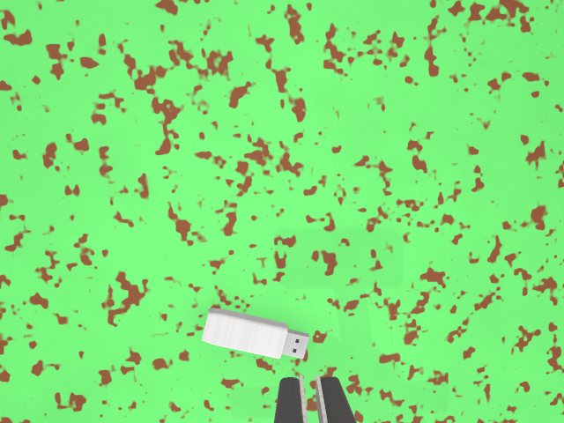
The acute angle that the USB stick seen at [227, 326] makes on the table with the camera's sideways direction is 15 degrees.
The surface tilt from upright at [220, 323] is 89 degrees.
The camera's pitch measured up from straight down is 8 degrees.
